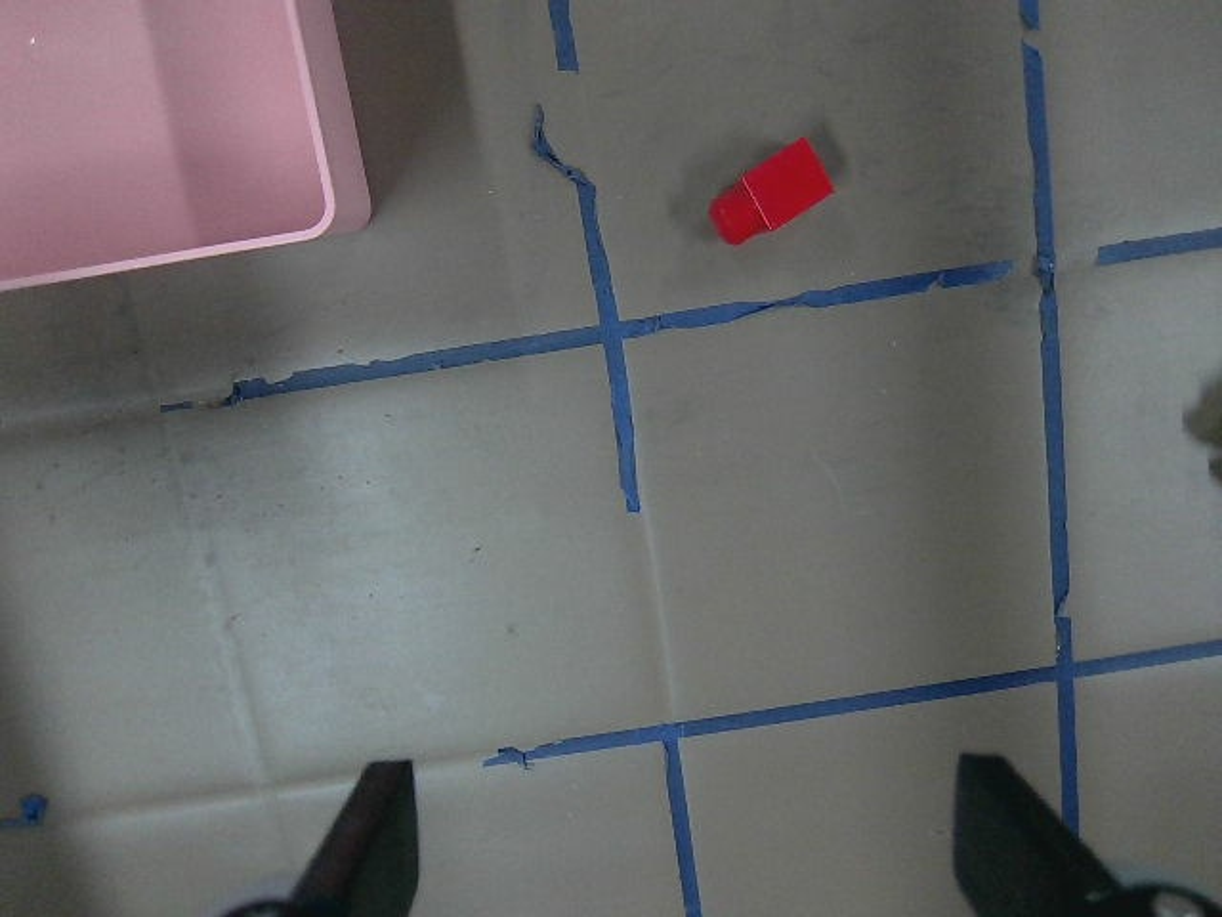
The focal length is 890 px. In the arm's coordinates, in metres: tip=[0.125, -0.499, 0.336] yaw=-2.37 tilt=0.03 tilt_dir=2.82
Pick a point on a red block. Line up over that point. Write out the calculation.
Red block: at (774, 188)
Spot straight below the gripper: (629, 478)
Gap right in the picture ≈ 0.073 m
Gap up in the picture ≈ 0.150 m
Picture right, in the arm's axes = (cos(yaw), sin(yaw)) = (cos(-2.37), sin(-2.37)) = (-0.717, -0.697)
Picture up, in the arm's axes = (-sin(yaw), cos(yaw)) = (0.697, -0.717)
Move = gap right · picture right + gap up · picture up = 0.073 · (-0.717, -0.697) + 0.150 · (0.697, -0.717) = (0.052, -0.158) m
New position = tip + move = (0.125, -0.499) + (0.052, -0.158) = (0.177, -0.657) m
Length of the move = √(0.052² + (-0.158)²) = 0.166 m
Lined up already (within 0.02 m)? 0.166 ≥ 0.02, so no
